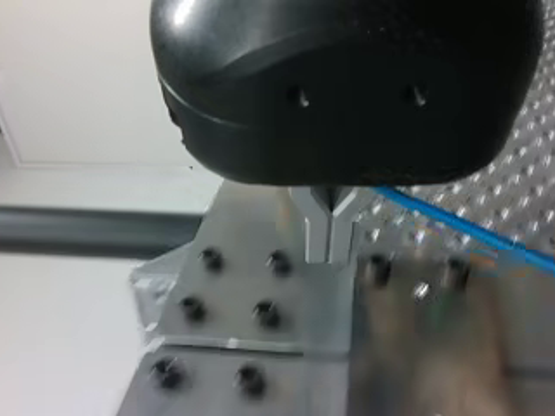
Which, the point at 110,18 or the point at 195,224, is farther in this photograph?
the point at 110,18

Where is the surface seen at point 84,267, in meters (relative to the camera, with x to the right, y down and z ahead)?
(-0.470, 0.146, 1.291)

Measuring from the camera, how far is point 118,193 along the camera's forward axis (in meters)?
1.537

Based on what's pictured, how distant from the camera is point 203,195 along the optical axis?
4.956 ft

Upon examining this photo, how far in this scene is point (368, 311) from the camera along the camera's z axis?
0.198 metres

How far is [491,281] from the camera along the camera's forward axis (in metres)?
0.213

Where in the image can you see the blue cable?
(540,260)

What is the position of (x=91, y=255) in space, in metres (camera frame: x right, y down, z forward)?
(-0.111, 0.028, 0.315)

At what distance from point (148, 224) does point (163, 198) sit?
1.220 m

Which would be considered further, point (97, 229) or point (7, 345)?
point (7, 345)

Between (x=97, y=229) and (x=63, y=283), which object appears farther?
(x=63, y=283)

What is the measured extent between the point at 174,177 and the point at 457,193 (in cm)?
138.7

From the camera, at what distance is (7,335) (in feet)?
3.715

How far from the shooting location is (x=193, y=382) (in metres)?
0.182

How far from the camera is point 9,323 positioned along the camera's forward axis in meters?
1.163

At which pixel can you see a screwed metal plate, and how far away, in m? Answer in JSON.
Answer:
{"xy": [262, 295], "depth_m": 0.215}

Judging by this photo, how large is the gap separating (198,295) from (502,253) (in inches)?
5.16

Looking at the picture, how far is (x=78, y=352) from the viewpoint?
1.078 m

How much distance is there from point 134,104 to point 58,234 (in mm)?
1261
